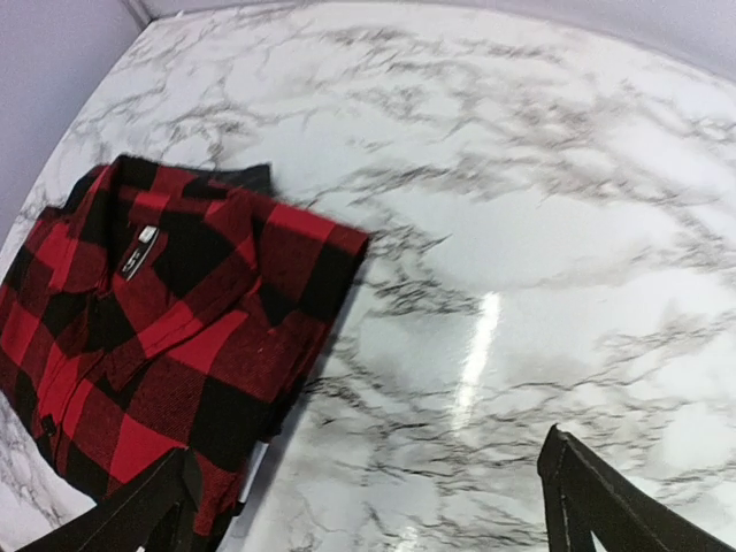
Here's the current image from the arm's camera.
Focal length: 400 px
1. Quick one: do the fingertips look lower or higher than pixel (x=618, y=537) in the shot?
In the shot, the fingertips appear higher than pixel (x=618, y=537).
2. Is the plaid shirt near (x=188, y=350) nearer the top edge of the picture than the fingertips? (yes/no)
Yes.
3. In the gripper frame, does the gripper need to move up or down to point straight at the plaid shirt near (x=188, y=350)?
It's down in the gripper's frame.
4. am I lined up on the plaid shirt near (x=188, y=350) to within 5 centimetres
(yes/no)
no
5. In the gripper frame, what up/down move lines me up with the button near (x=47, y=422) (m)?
Shift 0.071 metres down.
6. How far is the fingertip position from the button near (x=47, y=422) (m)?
About 0.210 metres straight-line.
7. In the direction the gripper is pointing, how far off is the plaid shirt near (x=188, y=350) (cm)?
The plaid shirt near (x=188, y=350) is 8.5 centimetres ahead.
